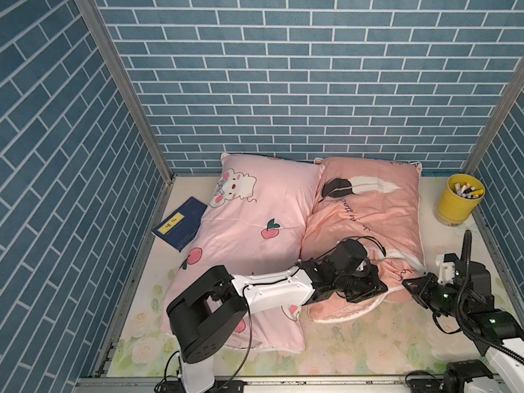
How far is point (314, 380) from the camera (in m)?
0.789
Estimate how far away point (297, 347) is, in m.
0.799
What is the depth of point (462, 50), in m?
0.901
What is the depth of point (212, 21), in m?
0.834
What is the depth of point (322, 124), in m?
1.090
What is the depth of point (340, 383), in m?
0.788
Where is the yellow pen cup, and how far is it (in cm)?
(462, 195), 99.0 cm
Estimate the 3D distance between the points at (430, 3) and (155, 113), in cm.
89.3
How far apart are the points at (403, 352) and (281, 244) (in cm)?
43.8
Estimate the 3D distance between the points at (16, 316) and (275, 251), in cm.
56.0
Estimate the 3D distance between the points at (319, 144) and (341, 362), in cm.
72.2
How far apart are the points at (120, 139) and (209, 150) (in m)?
0.297
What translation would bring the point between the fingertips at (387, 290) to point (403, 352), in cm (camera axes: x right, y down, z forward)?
4.8, 17.2, 2.1
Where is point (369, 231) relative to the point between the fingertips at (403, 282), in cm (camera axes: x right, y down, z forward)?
-6.2, -11.9, 13.0
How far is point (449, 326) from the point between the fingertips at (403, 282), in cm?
20.4
